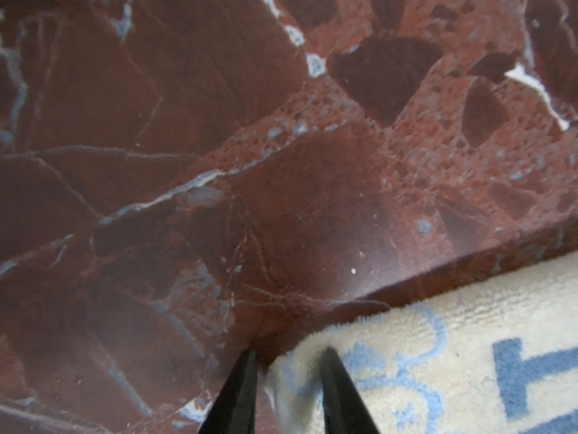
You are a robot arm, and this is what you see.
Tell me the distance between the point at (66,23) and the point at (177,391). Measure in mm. Roughly 116 mm in a straight line.
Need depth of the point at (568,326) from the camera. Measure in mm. Roughly 89 mm from the viewpoint.
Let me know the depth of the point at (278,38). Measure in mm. Maybe 76 mm.
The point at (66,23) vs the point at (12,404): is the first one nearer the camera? yes
